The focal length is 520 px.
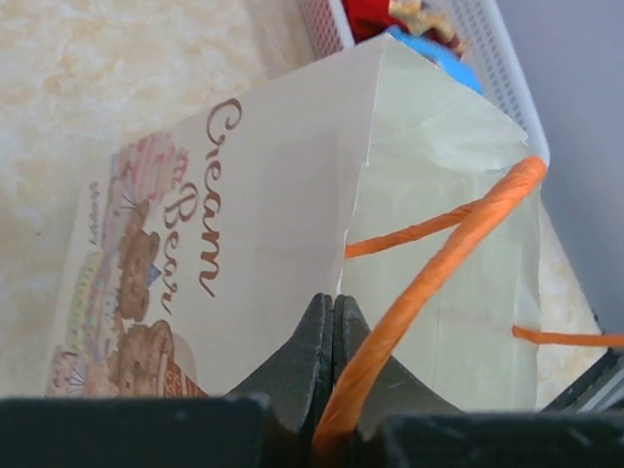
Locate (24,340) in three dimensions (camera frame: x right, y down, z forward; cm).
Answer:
(-22.4, 8.4, 41.4)

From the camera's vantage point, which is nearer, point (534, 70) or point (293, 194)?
point (293, 194)

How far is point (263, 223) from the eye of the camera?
182mm

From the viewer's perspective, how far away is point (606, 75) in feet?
2.35

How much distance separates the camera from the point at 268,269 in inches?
6.91

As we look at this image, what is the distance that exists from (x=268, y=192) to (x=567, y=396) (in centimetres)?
66.8

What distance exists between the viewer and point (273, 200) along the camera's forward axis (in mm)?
181

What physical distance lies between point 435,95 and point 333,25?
38.1cm

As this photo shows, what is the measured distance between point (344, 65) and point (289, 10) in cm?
51.6

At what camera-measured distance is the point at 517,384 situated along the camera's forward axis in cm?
24.3

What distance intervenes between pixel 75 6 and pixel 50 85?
0.297 ft

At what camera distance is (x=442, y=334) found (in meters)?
0.23

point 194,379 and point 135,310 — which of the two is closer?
point 194,379

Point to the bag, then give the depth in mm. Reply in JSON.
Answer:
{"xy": [211, 216], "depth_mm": 210}

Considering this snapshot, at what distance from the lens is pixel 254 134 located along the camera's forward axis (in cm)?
19.9

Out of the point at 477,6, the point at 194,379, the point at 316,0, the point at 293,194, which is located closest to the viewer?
the point at 293,194

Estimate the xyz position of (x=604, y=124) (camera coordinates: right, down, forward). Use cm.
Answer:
(42.6, -15.9, 74.0)

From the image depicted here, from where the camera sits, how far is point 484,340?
0.24 m
